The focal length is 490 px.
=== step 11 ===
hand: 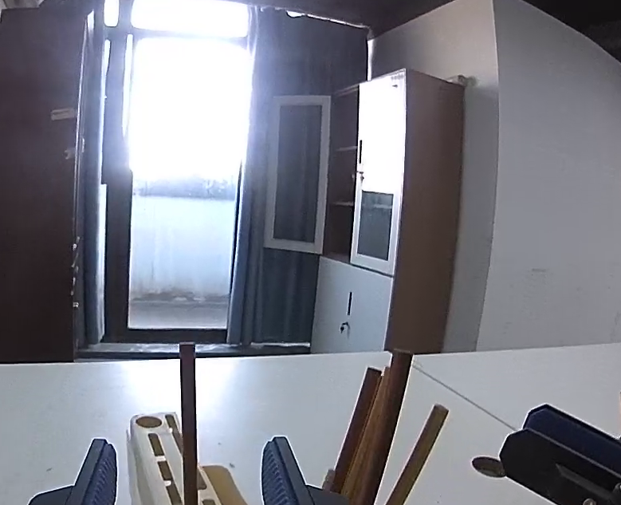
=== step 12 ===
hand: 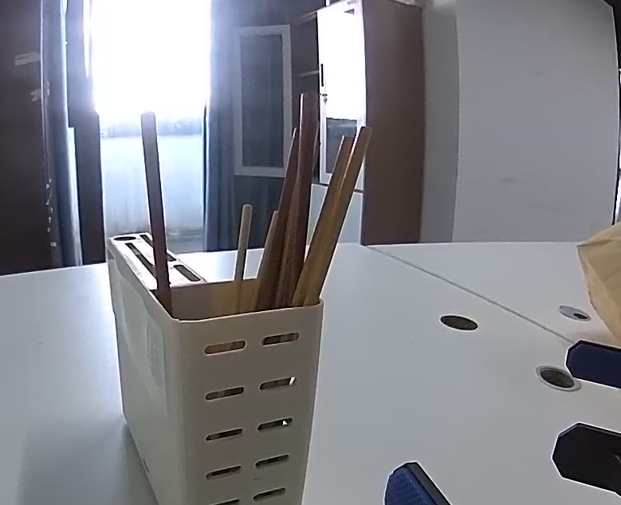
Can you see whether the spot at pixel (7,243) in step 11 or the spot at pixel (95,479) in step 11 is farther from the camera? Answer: spot at pixel (7,243) in step 11
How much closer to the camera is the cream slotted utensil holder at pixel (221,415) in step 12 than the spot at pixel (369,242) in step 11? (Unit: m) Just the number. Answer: 2.48
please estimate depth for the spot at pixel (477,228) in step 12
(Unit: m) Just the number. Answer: 2.56
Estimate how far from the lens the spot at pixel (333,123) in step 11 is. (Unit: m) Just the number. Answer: 3.10
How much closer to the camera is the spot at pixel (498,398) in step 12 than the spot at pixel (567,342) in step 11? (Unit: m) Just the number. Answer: 2.18
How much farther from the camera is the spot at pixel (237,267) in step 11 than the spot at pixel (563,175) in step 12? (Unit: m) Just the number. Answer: 0.49
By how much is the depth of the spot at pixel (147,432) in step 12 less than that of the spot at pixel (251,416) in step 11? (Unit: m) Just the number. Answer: 0.40
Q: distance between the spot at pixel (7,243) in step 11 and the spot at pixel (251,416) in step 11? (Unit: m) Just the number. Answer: 1.77
